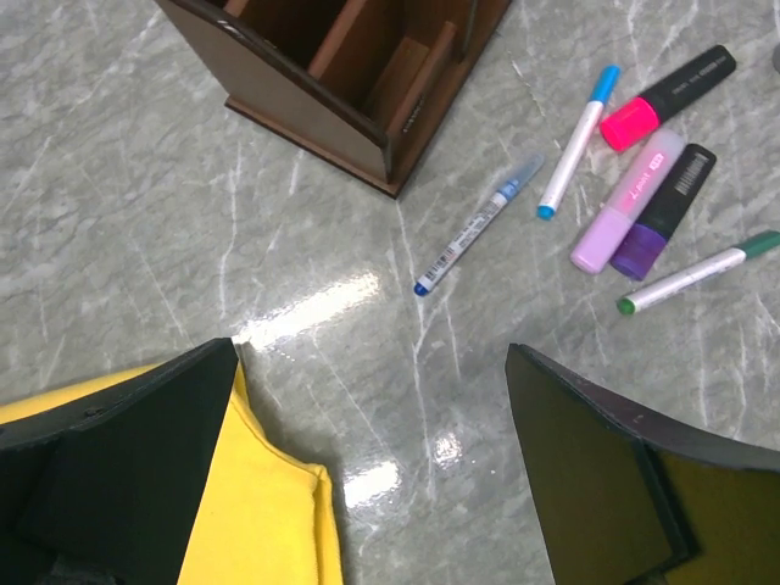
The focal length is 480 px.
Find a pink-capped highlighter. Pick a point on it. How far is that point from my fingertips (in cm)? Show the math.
Where the fingertips would meet: at (369, 352), depth: about 14.9 cm
Pink-capped highlighter: at (670, 99), depth: about 33.4 cm
Forward = object depth - fingertip depth = 33.4 - 14.9 = 18.5 cm
Right of the fingertips: about 20.6 cm
Down from the fingertips: about -15.7 cm
Distance = sqrt(forward^2 + right^2 + down^2) = sqrt(18.5^2 + 20.6^2 + (-15.7)^2) = 31.8 cm
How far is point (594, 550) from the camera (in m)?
0.086
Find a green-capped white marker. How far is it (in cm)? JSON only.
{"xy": [695, 272], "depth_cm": 33.1}
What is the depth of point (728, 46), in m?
0.350
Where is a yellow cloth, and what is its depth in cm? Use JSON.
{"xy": [269, 513], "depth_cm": 30.7}
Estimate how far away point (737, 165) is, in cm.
34.5
